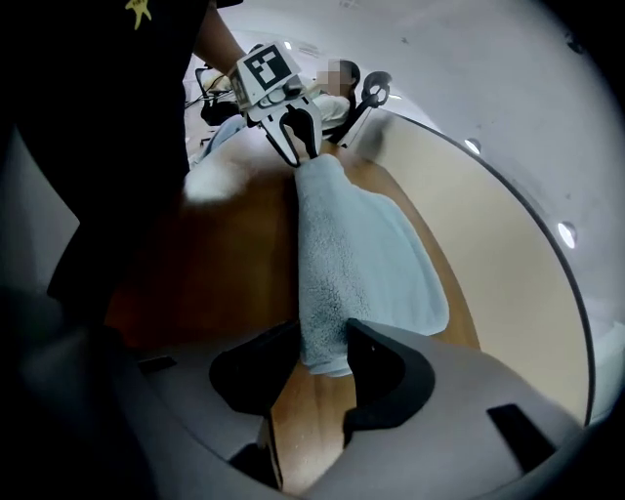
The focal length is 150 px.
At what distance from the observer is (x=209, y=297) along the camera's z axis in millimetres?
103

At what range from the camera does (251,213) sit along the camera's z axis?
0.168m

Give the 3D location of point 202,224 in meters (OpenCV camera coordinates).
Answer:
(-0.127, -0.027, 0.134)

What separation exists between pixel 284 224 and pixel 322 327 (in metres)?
0.126

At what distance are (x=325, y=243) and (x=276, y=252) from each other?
5.5 centimetres

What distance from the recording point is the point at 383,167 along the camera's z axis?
0.612 m

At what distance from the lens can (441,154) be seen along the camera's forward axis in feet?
1.194

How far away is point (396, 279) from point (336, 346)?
117 millimetres

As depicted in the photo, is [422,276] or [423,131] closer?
[422,276]

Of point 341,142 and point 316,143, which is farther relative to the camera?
point 341,142

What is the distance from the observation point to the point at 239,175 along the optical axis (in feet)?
0.653

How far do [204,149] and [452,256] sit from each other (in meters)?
1.282

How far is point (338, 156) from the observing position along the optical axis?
437 mm

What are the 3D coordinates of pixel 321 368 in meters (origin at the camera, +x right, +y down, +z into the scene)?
(0.001, 0.094, 0.097)

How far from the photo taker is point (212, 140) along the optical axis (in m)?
0.635

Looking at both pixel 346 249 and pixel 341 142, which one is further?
pixel 341 142

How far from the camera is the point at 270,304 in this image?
121 millimetres

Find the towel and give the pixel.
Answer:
(361,255)
